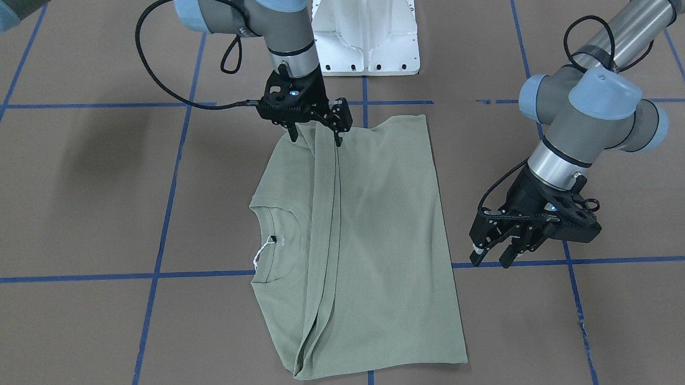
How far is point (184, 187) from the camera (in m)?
0.887
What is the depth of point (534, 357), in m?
0.779
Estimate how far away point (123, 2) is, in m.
1.089
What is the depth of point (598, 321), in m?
0.813
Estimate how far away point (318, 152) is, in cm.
92.0
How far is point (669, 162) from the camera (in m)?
0.971
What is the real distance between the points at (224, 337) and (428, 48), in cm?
80.2
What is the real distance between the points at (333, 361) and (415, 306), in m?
0.173
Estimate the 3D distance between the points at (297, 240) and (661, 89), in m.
0.946
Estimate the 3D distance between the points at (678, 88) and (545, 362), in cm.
77.7
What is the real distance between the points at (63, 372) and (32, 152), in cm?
47.8
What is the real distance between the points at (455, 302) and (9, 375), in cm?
77.7
